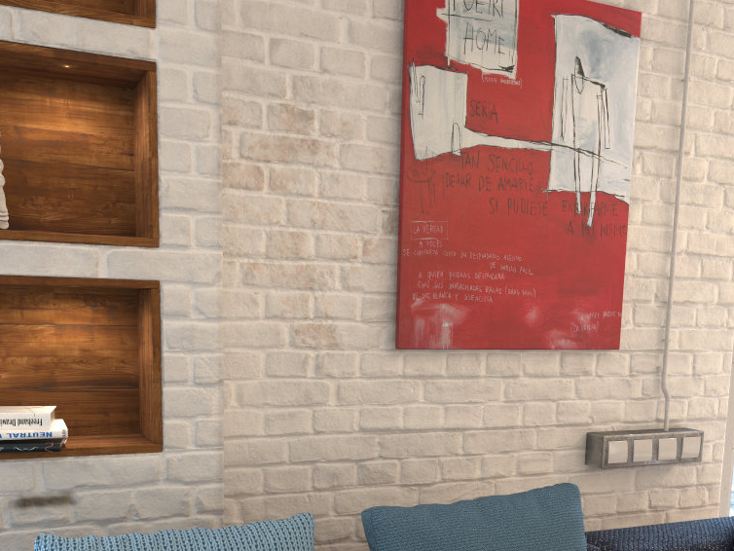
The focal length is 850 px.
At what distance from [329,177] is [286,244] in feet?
0.67

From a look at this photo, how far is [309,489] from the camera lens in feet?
7.07

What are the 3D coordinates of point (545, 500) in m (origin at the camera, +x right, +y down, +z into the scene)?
(0.40, 0.50, 1.84)

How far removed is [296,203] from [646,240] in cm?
113

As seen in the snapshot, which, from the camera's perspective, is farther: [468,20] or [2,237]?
[468,20]

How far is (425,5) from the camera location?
2299mm

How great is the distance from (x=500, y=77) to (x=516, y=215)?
1.17ft

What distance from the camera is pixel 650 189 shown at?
2.65m

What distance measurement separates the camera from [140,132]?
6.36 ft

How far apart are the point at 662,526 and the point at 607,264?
0.77 meters

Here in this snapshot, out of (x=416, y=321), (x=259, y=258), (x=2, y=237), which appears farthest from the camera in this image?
(x=416, y=321)

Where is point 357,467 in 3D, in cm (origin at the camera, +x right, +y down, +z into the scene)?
(-2, 51, 222)

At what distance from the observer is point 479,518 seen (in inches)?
68.7

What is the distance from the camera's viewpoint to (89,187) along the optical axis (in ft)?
6.45

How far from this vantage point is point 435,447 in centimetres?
232

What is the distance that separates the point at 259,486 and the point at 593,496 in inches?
42.6

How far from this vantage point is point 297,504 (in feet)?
7.03

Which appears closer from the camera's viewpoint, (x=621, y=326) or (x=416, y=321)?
(x=416, y=321)

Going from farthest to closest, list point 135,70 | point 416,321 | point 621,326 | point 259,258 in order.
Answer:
1. point 621,326
2. point 416,321
3. point 259,258
4. point 135,70

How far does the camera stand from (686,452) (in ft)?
8.51

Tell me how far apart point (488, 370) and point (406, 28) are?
91 centimetres

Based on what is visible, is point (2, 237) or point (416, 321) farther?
point (416, 321)

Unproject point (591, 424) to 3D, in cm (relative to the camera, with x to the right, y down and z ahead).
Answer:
(68, 45, 254)
